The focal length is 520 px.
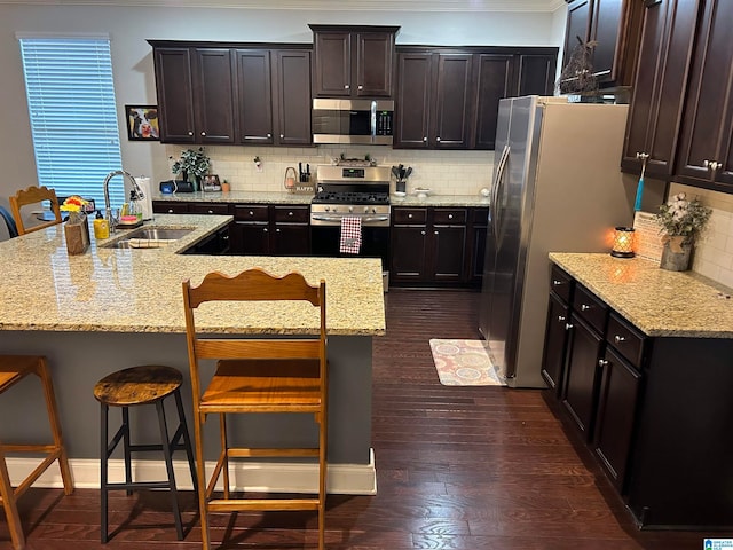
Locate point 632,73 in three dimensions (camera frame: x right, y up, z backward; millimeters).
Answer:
(1452, 1096, -2854)

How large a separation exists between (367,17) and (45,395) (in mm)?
4549

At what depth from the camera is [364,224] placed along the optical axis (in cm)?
509

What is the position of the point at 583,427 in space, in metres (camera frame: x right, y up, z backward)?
(1.06, -0.74, -2.54)

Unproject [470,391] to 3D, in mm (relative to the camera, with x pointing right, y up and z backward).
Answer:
(657, -737, -3314)

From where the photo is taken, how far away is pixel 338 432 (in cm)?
231

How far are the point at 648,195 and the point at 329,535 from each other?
8.21 ft

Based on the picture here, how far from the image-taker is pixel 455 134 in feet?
17.4

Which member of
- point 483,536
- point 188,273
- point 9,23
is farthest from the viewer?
point 9,23

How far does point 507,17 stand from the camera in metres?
5.25

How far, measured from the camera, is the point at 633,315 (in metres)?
2.08

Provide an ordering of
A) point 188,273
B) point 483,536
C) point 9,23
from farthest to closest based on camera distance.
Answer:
point 9,23 → point 188,273 → point 483,536

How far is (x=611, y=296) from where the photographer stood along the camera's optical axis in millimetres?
2312

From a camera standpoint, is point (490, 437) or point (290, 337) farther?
point (490, 437)

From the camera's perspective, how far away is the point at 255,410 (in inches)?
70.9

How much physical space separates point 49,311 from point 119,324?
33cm

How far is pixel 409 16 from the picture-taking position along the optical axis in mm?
5262

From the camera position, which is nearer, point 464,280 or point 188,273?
point 188,273

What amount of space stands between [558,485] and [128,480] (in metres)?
1.92

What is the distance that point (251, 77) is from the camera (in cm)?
516

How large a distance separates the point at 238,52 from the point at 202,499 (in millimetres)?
4424

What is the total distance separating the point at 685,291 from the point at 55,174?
19.7 feet

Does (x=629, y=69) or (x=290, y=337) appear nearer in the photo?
(x=290, y=337)
